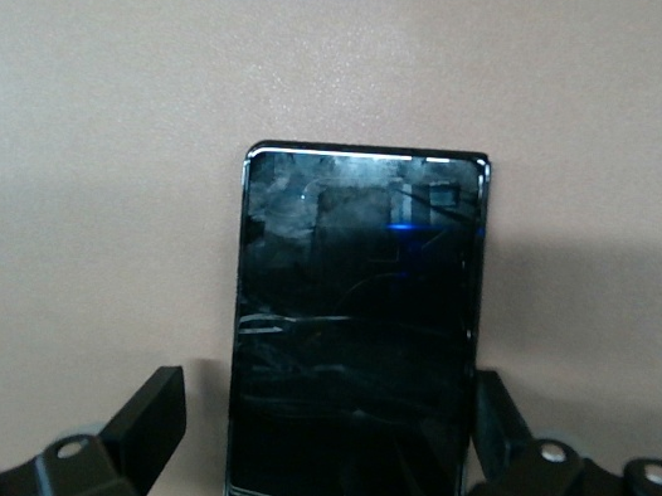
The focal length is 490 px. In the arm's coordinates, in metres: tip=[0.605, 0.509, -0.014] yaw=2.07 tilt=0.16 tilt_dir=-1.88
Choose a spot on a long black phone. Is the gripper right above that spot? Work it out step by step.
Long black phone: at (358, 324)
Where the gripper would land: (332, 382)
Error right in the picture ≈ 0.012 m
Error up in the picture ≈ 0.026 m
Picture right, in the arm's axes = (cos(yaw), sin(yaw)) = (cos(2.07), sin(2.07)) = (-0.479, 0.878)
Picture up, in the arm's axes = (-sin(yaw), cos(yaw)) = (-0.878, -0.479)
Move = error right × picture right + error up × picture up = 0.012 × (-0.479, 0.878) + 0.026 × (-0.878, -0.479) = (-0.029, -0.002) m
New position = tip + move = (0.605, 0.509) + (-0.029, -0.002) = (0.576, 0.507) m
Distance to move = √((-0.029)² + (-0.002)²) = 0.029 m
Lined up (within 0.02 m)? 0.029 ≥ 0.02, so no
